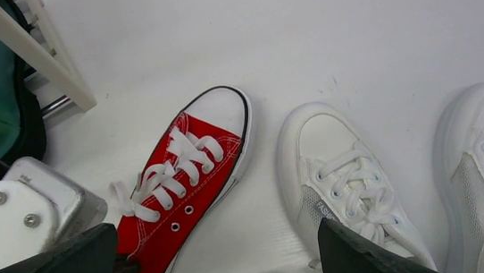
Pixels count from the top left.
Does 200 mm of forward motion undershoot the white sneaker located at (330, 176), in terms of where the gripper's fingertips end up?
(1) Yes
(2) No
2

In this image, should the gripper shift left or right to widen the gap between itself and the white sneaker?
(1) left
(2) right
1

